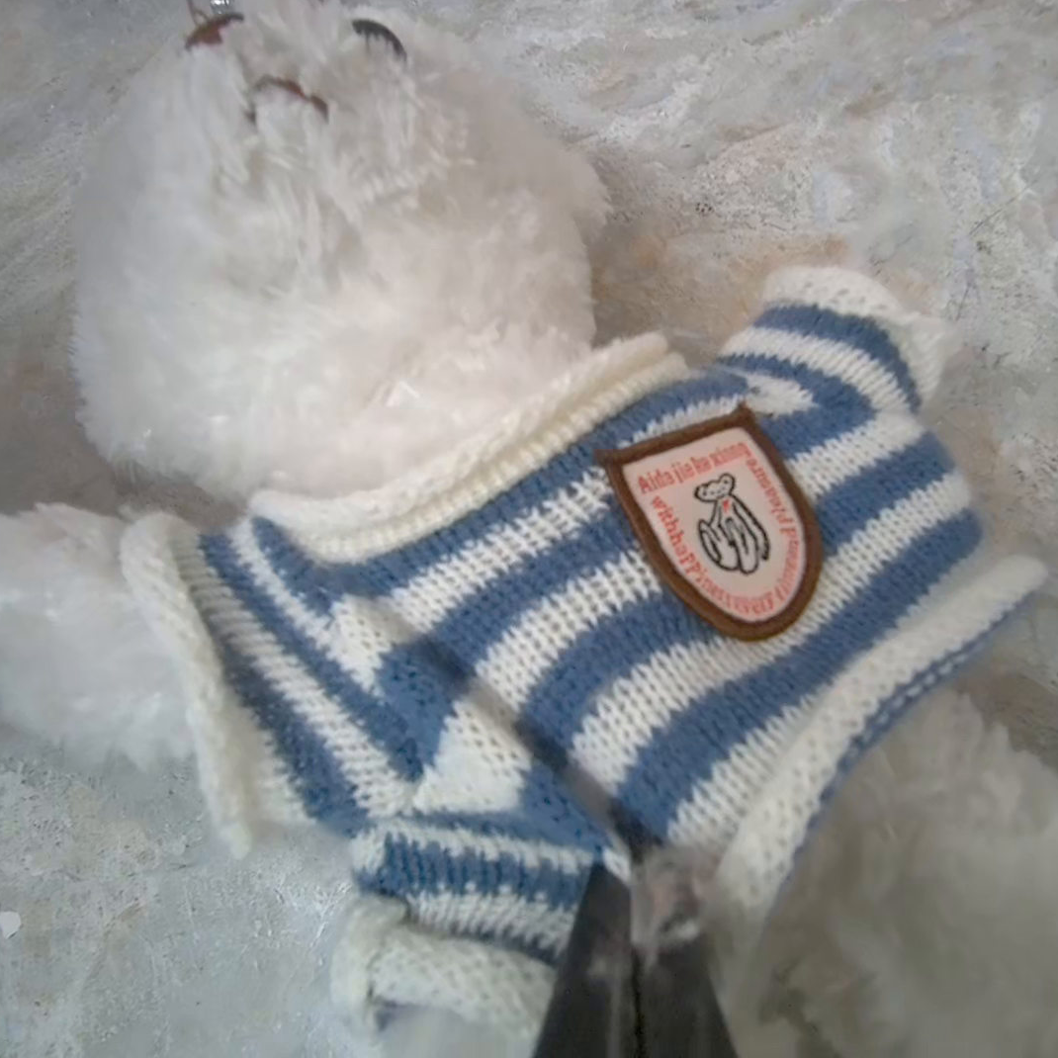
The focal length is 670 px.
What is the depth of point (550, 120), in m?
0.26
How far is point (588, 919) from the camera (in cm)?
7.7
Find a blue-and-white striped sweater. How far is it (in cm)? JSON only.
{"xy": [438, 635], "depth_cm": 10.4}
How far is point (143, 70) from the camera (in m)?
0.34
